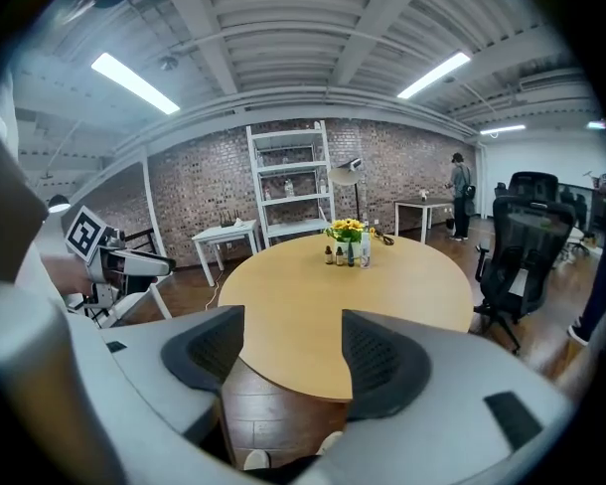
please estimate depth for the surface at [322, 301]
~0.44 m
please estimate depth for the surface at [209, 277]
~1.93 m
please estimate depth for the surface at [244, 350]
~0.30 m
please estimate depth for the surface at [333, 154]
~2.36 m
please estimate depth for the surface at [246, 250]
~2.63 m
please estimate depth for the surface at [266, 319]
~0.39 m
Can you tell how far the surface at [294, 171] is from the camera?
~2.30 m
